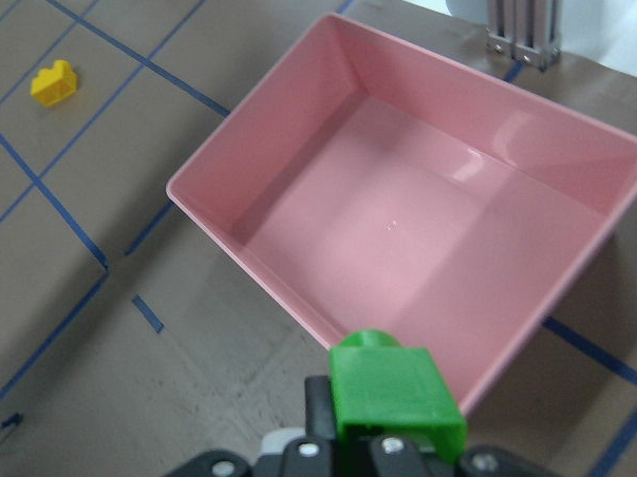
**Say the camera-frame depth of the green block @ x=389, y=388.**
13.5 cm.

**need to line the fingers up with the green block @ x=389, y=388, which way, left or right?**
Right.

